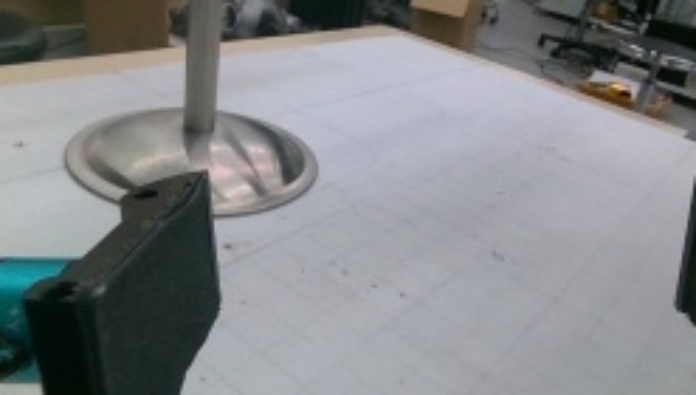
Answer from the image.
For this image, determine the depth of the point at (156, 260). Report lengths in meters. Approx. 0.079 metres.
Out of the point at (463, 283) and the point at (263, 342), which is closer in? The point at (263, 342).
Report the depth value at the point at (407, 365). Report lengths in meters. Approx. 0.254 metres.
